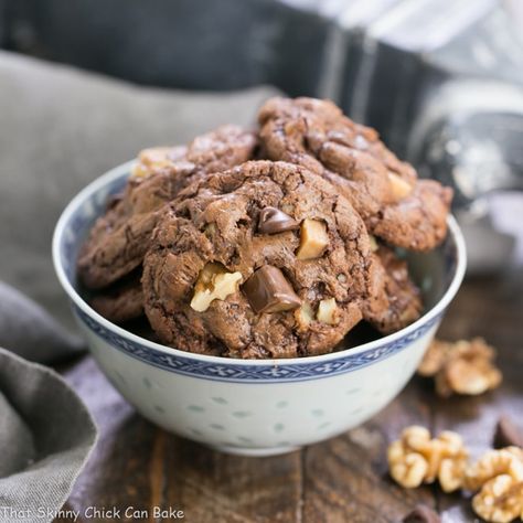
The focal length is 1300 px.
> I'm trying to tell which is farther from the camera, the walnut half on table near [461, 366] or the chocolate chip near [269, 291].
the walnut half on table
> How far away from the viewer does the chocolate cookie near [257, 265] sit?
362 millimeters
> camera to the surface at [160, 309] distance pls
367 millimeters
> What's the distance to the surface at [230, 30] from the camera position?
574 millimeters
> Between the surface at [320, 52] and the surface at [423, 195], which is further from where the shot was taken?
the surface at [320, 52]
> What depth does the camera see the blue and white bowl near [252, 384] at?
368 millimeters
